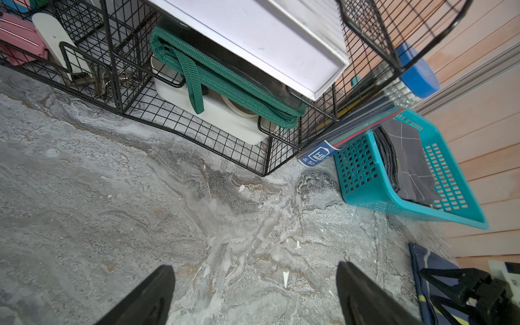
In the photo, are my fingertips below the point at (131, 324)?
No.

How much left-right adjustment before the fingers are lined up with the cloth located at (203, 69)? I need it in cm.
Left by 5.4 cm.

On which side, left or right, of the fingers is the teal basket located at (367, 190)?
Right.

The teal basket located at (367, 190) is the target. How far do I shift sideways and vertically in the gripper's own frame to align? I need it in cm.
Right by 18.4 cm, down by 8.3 cm.

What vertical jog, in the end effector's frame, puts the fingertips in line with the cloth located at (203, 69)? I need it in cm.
Up by 8.5 cm.

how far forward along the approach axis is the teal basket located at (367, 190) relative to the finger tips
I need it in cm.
18.8 cm.

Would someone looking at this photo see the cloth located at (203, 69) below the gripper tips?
No.

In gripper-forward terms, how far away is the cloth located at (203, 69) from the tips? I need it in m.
0.145 m.

